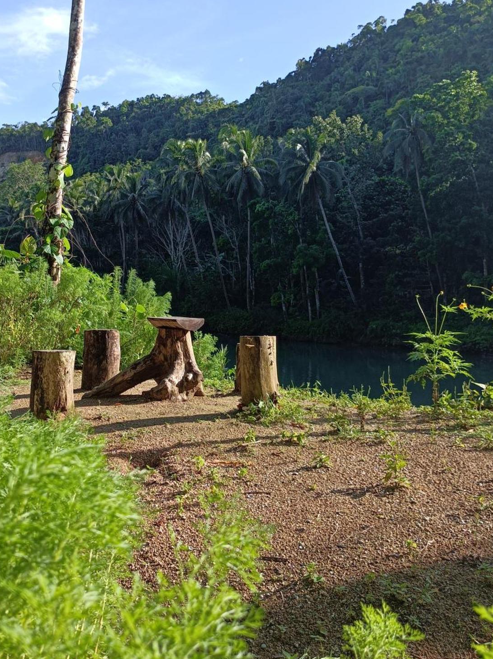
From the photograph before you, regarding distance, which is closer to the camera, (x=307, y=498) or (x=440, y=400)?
(x=307, y=498)

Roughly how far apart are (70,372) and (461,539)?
329 cm

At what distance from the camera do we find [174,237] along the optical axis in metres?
41.9

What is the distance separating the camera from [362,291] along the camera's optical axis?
3392 centimetres

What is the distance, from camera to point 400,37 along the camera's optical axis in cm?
4823

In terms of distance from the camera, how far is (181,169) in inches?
1447

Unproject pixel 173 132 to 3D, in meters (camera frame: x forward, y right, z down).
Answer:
(54.85, -7.25, -19.68)

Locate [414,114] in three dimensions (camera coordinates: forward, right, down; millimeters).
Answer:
(31564, 9415, -12097)

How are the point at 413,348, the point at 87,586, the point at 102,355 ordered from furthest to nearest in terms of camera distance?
the point at 413,348
the point at 102,355
the point at 87,586

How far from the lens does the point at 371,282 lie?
34.7 metres

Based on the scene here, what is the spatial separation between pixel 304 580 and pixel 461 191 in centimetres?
2970

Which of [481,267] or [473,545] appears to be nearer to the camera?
[473,545]

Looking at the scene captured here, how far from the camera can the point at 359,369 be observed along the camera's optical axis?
21599 mm

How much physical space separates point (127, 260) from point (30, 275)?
36892 millimetres

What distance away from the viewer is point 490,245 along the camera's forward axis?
95.6ft

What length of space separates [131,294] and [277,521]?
6.54 metres

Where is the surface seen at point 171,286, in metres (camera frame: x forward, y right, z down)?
(39.29, -5.29, -3.03)

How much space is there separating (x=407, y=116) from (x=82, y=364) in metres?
31.3

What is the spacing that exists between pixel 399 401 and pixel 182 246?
121ft

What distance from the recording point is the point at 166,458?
3915mm

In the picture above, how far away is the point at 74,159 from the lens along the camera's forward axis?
61144 mm

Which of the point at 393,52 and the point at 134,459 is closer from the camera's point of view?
the point at 134,459

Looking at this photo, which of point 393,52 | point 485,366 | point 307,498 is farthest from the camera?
point 393,52
